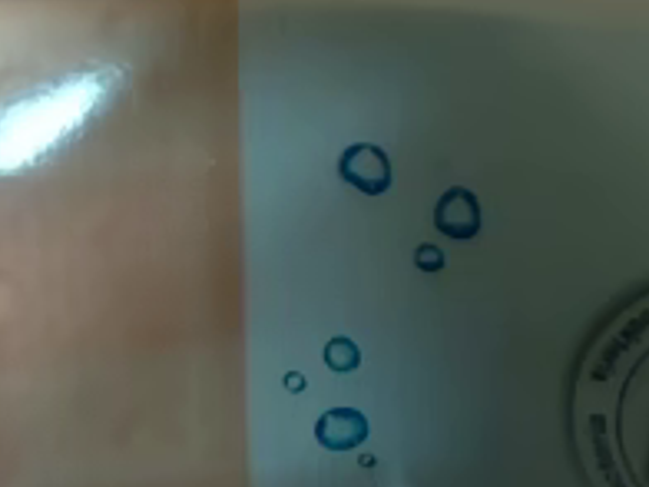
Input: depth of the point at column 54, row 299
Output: 7.0 centimetres
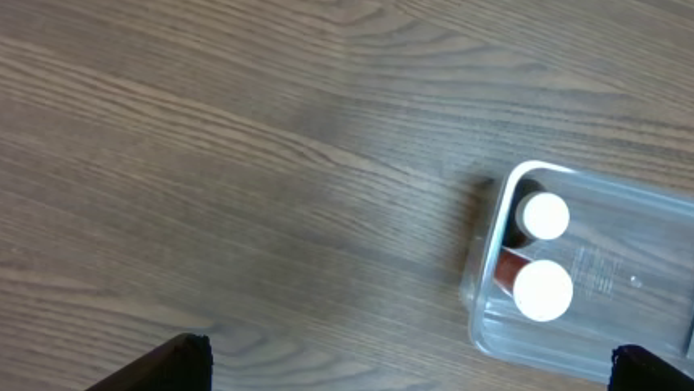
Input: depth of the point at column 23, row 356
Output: 43.3 centimetres
